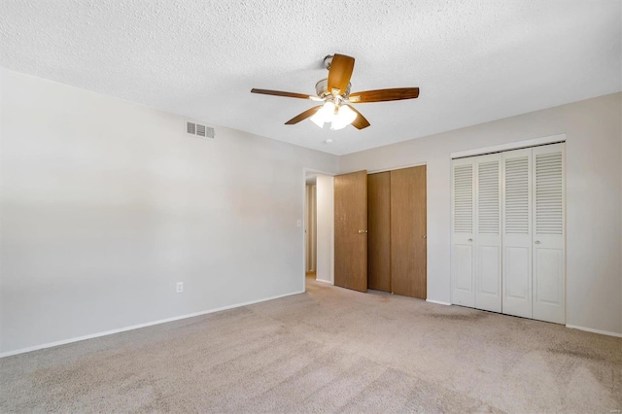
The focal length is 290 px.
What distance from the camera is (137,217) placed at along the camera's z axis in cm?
304

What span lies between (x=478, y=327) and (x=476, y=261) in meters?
0.95

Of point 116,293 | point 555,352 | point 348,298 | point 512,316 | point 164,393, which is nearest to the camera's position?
point 164,393

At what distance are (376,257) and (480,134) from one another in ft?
7.80

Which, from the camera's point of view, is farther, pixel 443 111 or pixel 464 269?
pixel 464 269

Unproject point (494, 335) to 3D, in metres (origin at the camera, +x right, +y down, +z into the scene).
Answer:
(1.80, 1.26, 2.81)

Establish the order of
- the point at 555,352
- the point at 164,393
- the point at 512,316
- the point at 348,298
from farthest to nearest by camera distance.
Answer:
the point at 348,298, the point at 512,316, the point at 555,352, the point at 164,393

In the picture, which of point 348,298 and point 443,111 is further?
point 348,298

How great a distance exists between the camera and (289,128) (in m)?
3.81

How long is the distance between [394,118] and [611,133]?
2.08 metres

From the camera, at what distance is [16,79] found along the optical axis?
243 centimetres

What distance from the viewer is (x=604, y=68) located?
2357 mm

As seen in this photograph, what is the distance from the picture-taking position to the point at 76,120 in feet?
8.90

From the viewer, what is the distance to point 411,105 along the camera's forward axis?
3053 millimetres

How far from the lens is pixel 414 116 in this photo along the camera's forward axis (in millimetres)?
3361

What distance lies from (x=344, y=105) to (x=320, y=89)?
27 centimetres

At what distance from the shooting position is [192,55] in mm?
2186

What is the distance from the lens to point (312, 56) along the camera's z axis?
7.09 feet

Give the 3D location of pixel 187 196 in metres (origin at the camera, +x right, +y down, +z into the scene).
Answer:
(-1.47, -0.12, 3.40)

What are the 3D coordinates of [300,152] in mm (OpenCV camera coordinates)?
(-167, -897, 4680)

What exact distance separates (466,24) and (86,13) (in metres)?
2.37

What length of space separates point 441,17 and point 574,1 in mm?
718

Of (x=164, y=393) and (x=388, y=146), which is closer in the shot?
(x=164, y=393)
